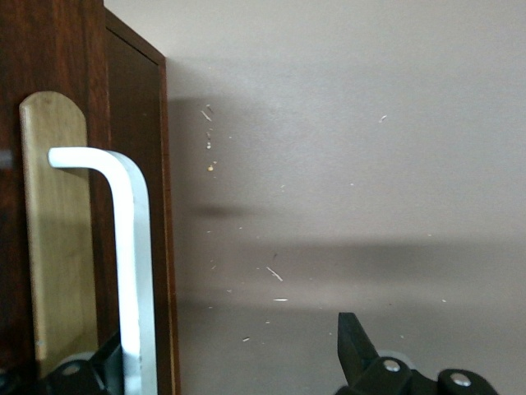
In the robot's wrist image, does the tool tip move up or down to aim at the handle at (131,271)?
up
left or right to line up w/ the handle at (131,271)?
left
What's the camera depth reading for the handle at (131,271)?
0.113 m
